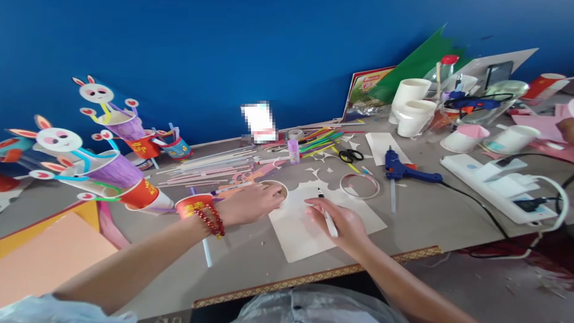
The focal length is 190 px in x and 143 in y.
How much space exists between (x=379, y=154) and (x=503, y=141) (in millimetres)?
284

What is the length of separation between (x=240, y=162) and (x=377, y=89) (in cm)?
48.0

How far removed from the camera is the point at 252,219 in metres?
0.33

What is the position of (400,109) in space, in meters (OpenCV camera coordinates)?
(0.305, -0.189, 0.514)

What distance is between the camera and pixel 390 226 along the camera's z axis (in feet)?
1.33

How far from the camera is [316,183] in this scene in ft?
1.56

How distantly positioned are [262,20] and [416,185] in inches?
28.29

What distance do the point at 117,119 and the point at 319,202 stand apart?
19.91 inches

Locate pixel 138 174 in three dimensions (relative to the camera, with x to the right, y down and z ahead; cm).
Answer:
(-28.9, 3.3, 36.4)

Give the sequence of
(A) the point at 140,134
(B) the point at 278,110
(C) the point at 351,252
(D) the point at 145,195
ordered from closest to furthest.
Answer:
(C) the point at 351,252 < (D) the point at 145,195 < (A) the point at 140,134 < (B) the point at 278,110

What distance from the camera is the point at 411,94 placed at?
0.49 metres

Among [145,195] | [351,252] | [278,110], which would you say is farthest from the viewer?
[278,110]

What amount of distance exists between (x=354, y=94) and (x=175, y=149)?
1.768 feet

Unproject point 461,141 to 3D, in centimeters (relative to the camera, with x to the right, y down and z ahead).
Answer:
(43.0, -6.6, 48.6)

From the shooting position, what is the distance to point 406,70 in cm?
49.5

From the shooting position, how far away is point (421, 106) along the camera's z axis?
469mm

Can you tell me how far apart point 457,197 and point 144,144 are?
28.63 inches

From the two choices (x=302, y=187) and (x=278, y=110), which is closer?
(x=302, y=187)

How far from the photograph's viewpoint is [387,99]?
0.59 metres

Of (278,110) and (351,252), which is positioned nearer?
(351,252)

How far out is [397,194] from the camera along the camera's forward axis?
1.442ft

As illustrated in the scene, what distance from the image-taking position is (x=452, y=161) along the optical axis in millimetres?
473

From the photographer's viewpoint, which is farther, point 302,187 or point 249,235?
point 302,187
